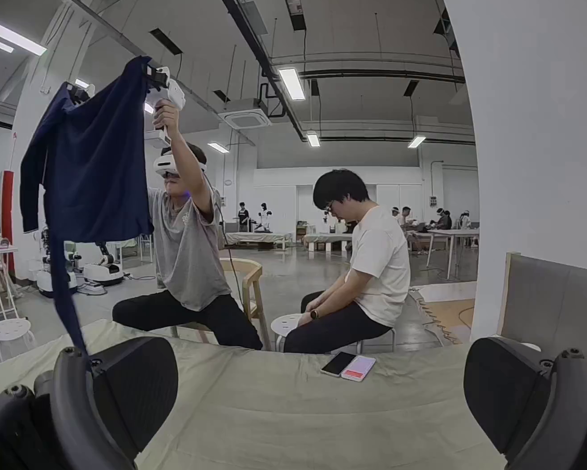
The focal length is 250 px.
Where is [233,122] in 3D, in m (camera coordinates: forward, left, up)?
(5.655, 1.492, 2.657)

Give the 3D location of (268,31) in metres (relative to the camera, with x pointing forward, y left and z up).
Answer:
(4.619, 0.716, 4.652)

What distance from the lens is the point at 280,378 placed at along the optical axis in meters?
0.769

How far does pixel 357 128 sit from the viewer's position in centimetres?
856.8

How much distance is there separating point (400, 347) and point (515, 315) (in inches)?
48.85

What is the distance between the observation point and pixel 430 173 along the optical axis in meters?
7.864

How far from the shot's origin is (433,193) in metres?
7.826

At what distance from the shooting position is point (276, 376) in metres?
0.784

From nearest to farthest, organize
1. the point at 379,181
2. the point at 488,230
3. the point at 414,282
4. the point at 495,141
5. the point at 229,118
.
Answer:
the point at 495,141 < the point at 488,230 < the point at 414,282 < the point at 229,118 < the point at 379,181

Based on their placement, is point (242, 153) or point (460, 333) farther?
point (242, 153)

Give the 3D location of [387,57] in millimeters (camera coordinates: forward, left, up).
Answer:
(5083, -2278, 4500)

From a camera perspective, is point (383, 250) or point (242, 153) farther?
point (242, 153)

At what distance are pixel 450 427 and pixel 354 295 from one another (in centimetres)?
66.3

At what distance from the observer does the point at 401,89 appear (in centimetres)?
691.3

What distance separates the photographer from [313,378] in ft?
2.511

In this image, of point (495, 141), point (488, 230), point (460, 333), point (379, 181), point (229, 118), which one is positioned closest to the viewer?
point (495, 141)

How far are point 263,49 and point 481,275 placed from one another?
427.3 cm

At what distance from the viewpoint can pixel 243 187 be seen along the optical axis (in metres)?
9.024

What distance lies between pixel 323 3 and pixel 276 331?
568.5 cm

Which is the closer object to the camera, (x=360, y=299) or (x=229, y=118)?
(x=360, y=299)

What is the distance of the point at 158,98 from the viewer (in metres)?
0.604

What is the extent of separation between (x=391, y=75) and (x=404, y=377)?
16.188 feet

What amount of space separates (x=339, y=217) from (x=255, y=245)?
744.1cm
